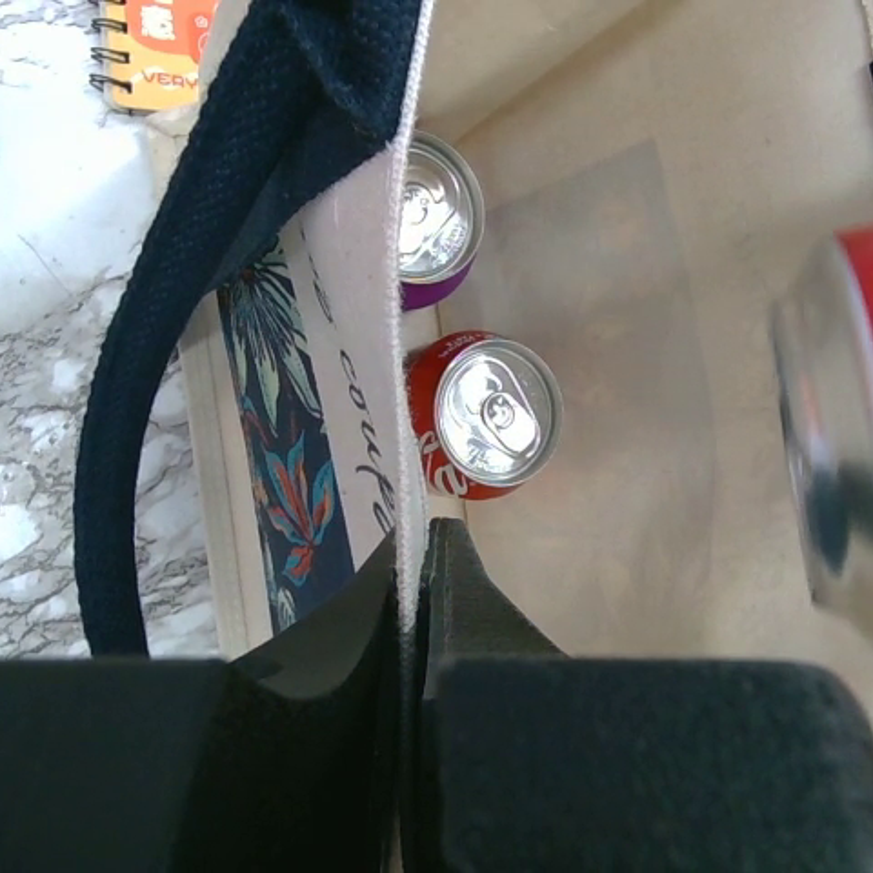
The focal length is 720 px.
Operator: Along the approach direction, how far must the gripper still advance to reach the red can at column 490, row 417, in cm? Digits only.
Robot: 9.3
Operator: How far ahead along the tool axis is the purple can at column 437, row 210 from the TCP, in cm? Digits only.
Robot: 14.5
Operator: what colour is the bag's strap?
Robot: The strap is dark navy blue.
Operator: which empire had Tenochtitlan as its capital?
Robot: The Aztec Empire
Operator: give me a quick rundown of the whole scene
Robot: The wrist camera looks down into a cream fabric bag with dark handles and a floral strip, with drink cans inside and a blurry red and silver object at the right edge. Dark gripper fingers fill the bottom of the view. The bag sits on a grey and white marble-patterned surface, with a small spiral notebook at the top left.
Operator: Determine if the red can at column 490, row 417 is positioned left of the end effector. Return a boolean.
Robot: false
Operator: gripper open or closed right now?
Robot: Closed, or very nearly
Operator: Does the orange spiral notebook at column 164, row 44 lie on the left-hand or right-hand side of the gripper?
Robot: left
